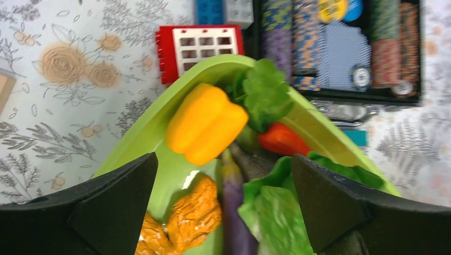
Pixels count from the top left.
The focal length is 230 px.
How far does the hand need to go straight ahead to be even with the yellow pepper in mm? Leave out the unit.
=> 67
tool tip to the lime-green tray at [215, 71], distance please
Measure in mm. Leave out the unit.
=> 111
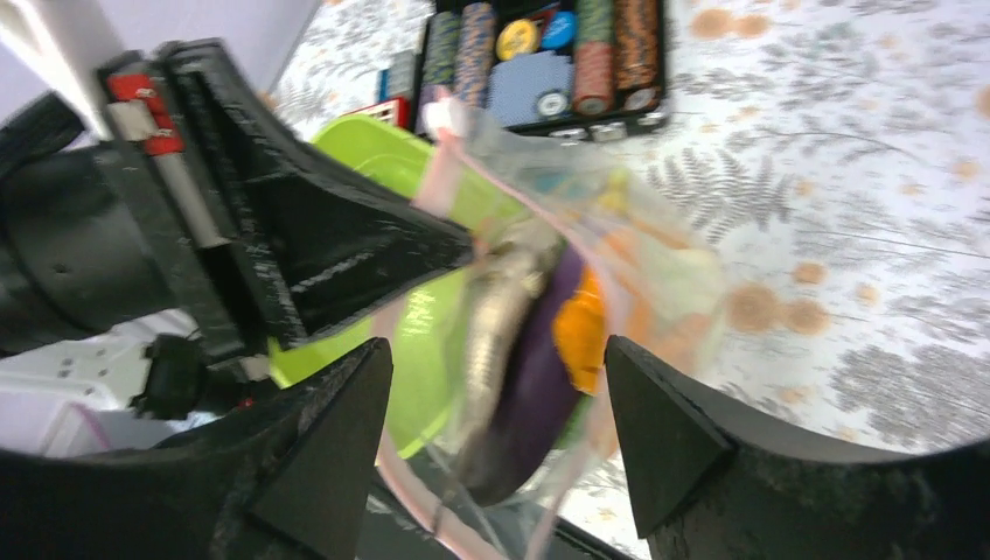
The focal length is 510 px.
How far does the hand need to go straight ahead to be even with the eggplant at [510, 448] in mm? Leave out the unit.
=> 18
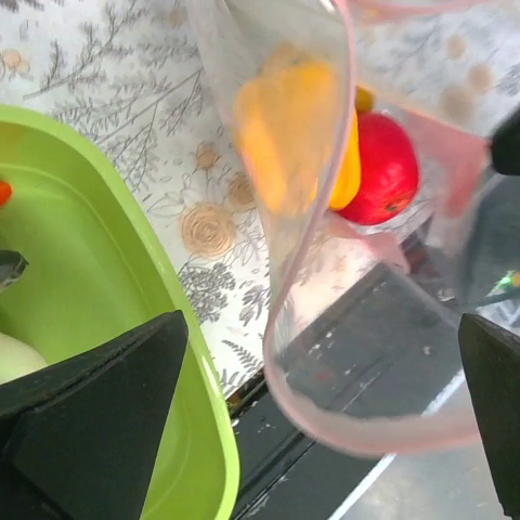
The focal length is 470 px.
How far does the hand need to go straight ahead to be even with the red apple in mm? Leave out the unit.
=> 165
